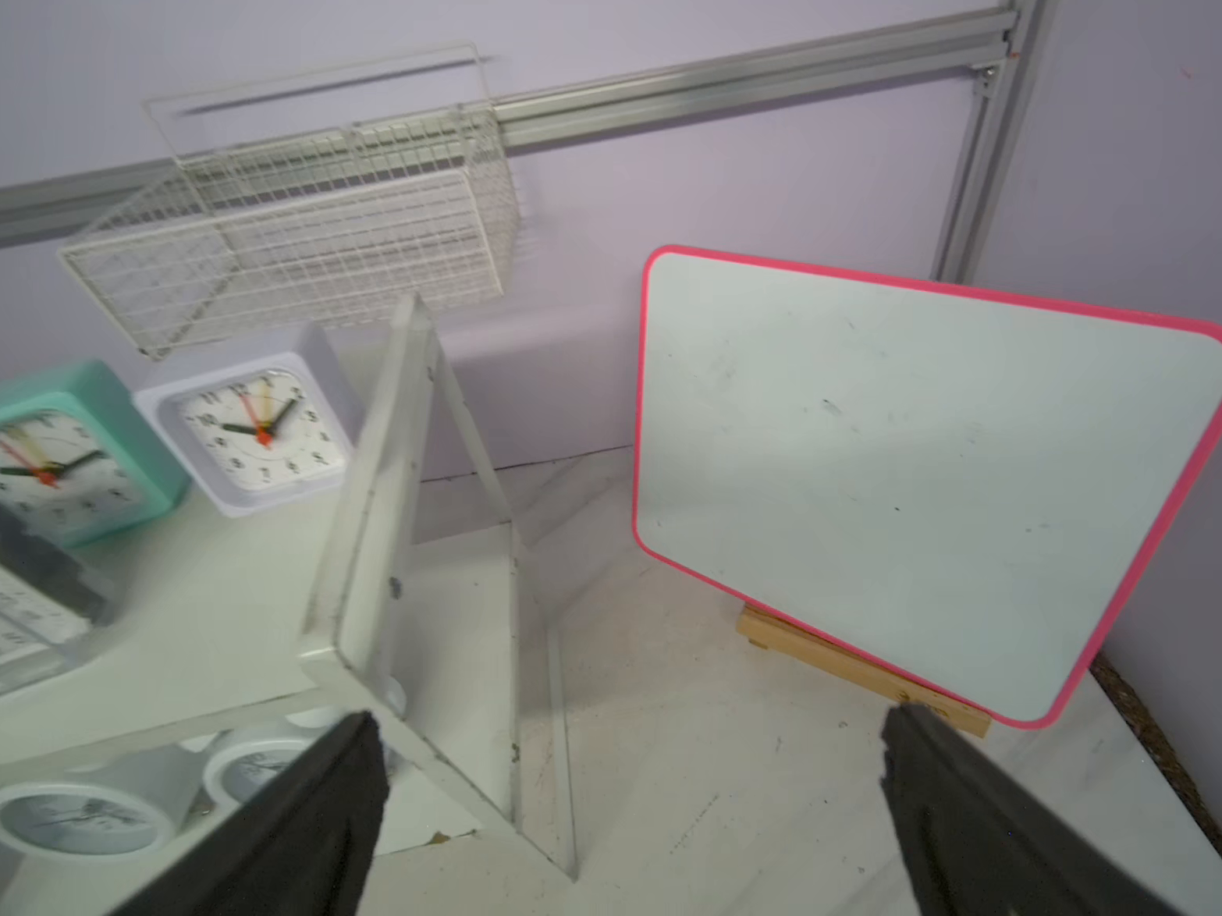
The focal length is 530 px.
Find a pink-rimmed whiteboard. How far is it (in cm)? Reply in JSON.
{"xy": [921, 459], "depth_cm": 35.2}
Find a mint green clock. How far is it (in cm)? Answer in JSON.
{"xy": [53, 445], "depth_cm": 20.6}
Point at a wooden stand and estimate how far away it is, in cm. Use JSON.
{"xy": [765, 631], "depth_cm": 45.2}
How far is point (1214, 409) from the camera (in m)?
0.262
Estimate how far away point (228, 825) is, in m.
0.070
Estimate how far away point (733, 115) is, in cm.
46.7
